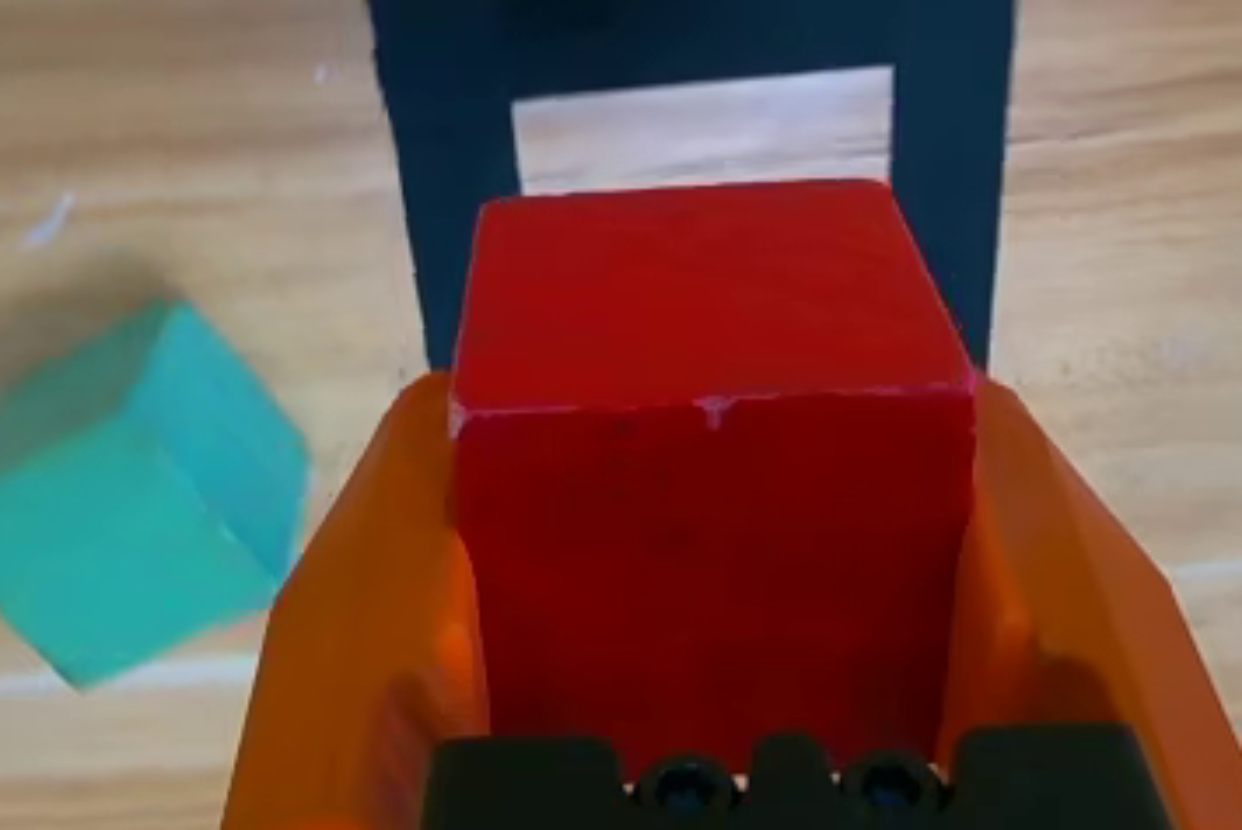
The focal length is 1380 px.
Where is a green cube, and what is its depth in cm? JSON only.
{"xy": [117, 506], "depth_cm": 20.8}
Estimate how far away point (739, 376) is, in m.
0.108
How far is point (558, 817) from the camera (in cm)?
7.6
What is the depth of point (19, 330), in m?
0.237
